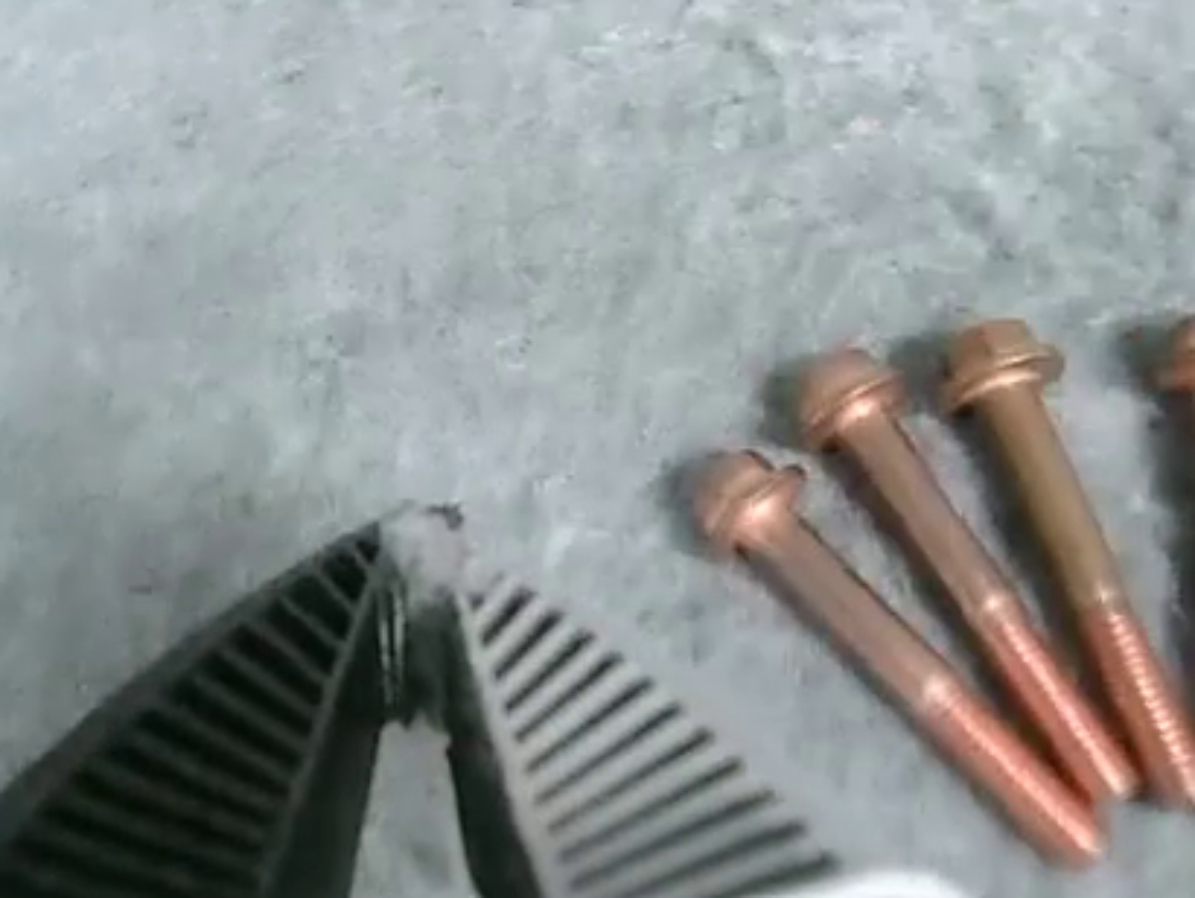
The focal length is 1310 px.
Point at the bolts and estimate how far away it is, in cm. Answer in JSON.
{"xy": [1076, 567], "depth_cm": 18.9}
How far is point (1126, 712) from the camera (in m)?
0.181
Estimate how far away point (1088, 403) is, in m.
0.208
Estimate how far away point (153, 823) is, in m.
0.088
